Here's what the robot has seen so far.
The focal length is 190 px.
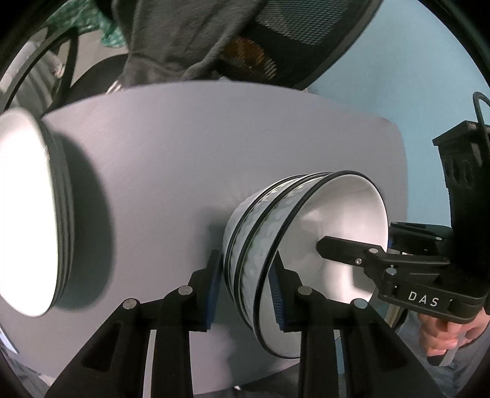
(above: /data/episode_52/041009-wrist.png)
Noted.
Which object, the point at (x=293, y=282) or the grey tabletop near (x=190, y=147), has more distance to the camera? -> The grey tabletop near (x=190, y=147)
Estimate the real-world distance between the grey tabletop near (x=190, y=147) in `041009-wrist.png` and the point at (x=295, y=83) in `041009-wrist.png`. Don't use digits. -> Fifteen centimetres
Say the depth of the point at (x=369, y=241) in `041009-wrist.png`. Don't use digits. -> Twelve centimetres
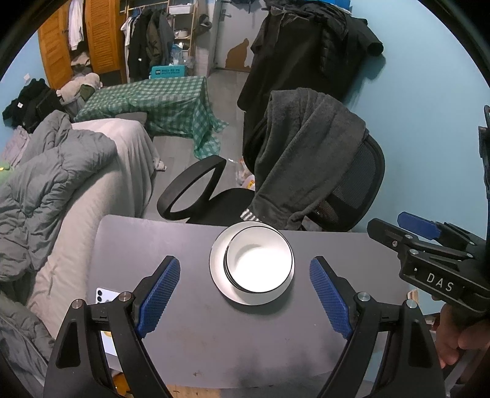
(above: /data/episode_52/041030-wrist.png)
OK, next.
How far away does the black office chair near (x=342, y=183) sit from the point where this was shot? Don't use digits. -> Forty-eight centimetres
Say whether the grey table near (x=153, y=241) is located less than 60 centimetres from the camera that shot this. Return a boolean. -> True
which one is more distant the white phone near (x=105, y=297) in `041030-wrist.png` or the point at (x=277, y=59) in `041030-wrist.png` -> The point at (x=277, y=59) in `041030-wrist.png`
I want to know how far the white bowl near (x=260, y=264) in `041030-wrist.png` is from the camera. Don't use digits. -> Twenty-seven centimetres
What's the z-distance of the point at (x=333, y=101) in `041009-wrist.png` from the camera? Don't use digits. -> Nineteen centimetres
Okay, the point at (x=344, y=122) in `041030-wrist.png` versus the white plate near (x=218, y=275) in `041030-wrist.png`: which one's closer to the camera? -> The white plate near (x=218, y=275) in `041030-wrist.png`
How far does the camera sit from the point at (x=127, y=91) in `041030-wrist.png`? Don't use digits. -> One hundred eight centimetres
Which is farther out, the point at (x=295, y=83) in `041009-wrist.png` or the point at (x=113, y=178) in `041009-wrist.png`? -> The point at (x=295, y=83) in `041009-wrist.png`
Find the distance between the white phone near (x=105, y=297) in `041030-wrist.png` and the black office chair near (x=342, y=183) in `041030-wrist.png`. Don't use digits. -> Sixty-five centimetres
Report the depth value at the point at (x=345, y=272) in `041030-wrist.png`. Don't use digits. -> Thirty-nine centimetres
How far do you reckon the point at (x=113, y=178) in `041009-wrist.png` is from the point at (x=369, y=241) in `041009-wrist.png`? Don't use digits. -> Twenty-one centimetres
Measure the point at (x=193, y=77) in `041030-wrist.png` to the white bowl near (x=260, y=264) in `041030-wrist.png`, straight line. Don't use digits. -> One hundred fifty-four centimetres
